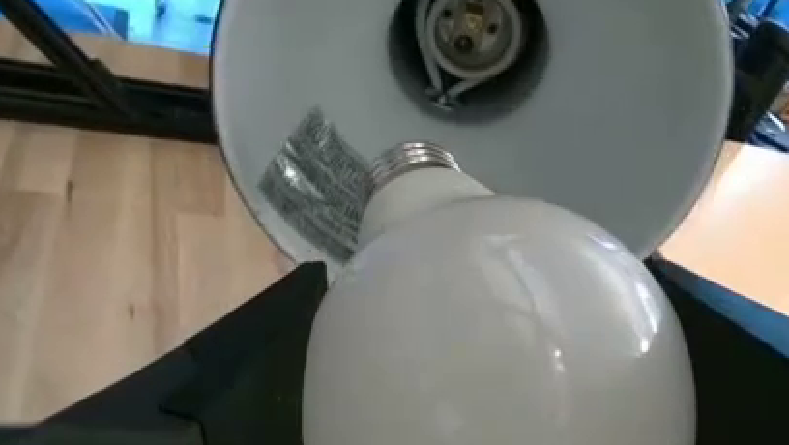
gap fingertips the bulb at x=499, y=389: 0.039m
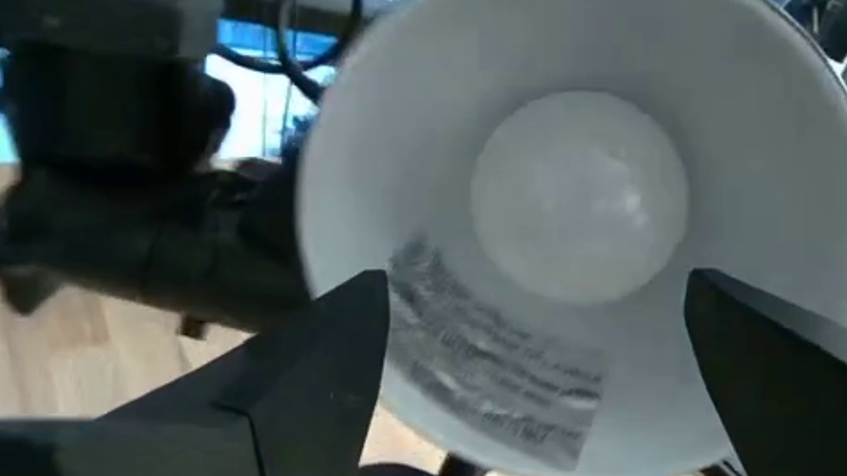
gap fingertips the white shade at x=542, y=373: 0.063m
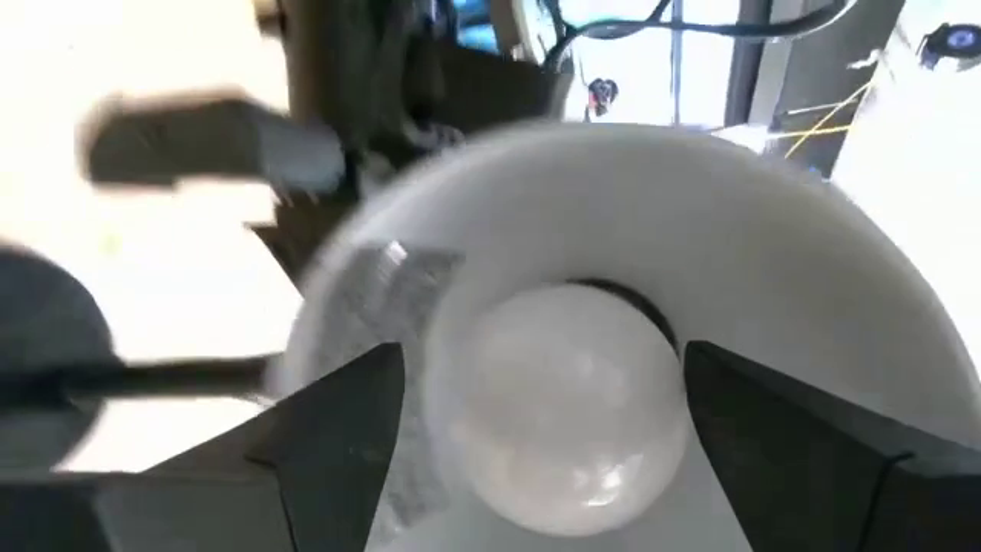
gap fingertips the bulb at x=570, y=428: 0.023m
